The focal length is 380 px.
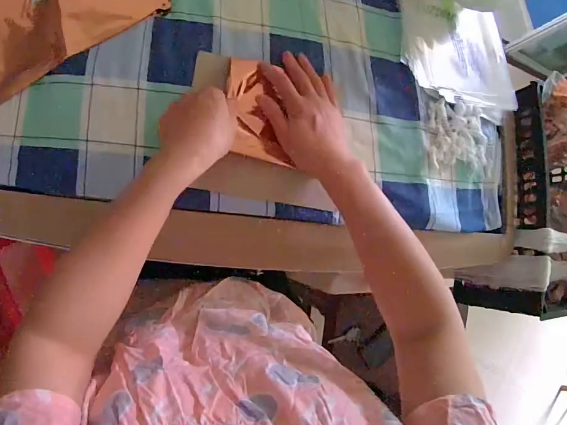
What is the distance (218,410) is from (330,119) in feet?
1.05

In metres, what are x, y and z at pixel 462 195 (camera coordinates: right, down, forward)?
(0.281, -0.023, 0.543)

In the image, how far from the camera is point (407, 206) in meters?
0.49

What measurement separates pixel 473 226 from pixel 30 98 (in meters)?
0.64

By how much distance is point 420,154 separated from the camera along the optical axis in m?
0.49

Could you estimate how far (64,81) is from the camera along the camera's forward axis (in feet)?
1.17

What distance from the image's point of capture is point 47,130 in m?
0.35

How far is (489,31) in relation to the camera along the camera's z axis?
1.899 feet

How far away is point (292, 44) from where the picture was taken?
1.490ft

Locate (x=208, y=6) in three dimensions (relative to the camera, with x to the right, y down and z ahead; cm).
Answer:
(-8.7, -26.0, 42.0)

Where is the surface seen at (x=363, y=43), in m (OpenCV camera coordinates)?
(0.120, -0.235, 0.490)

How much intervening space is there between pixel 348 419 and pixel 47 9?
1.809 ft

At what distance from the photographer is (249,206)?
16.68 inches

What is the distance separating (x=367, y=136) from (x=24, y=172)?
42.0 centimetres

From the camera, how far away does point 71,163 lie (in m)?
0.35

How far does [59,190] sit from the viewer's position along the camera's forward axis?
34.9cm

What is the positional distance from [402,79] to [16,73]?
20.11 inches
